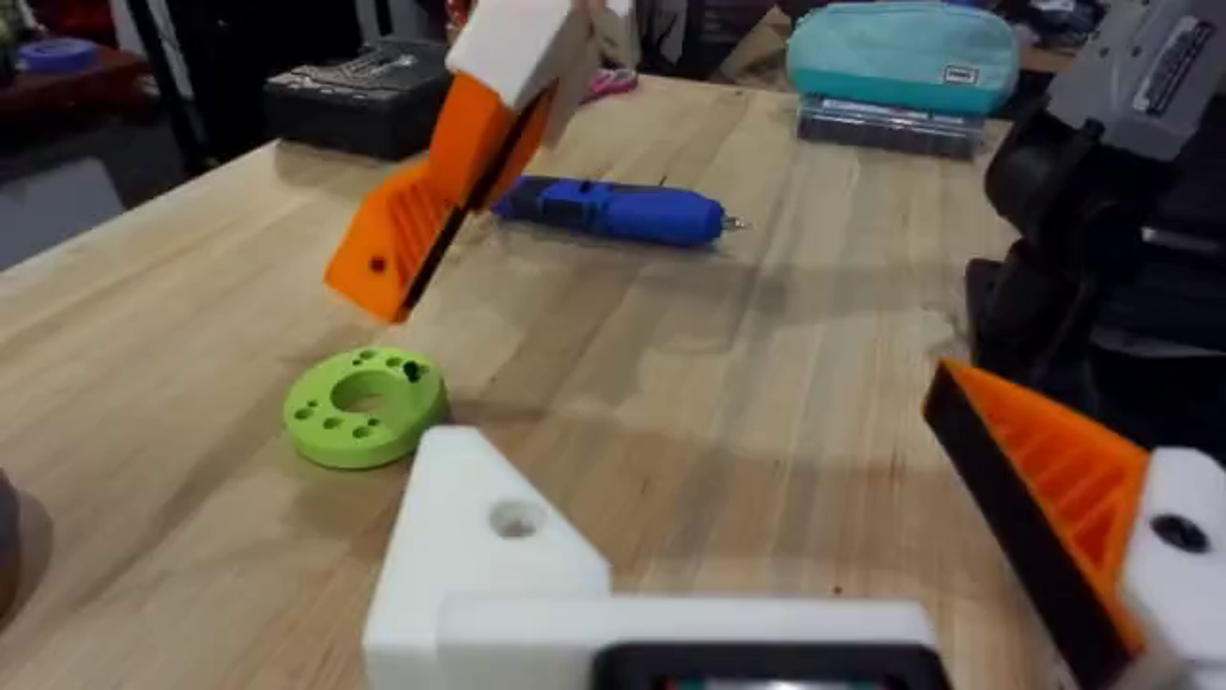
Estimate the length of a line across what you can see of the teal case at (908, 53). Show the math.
Actual size ≈ 23.3 cm
Edges: (790, 38), (1019, 67)
Size in pixels = √((1019 - 790)² + (67 - 38)²) = 231 px
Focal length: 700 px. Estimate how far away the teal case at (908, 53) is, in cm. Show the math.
Distance = focal length × actual size / size in pixels = 700 × 23.3 / 231 = 70.6 cm
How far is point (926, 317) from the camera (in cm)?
50.2
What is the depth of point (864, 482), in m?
0.38
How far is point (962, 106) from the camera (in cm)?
73.4
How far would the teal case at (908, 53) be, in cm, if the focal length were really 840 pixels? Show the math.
Distance = focal length × actual size / size in pixels = 840 × 23.3 / 231 = 84.7 cm
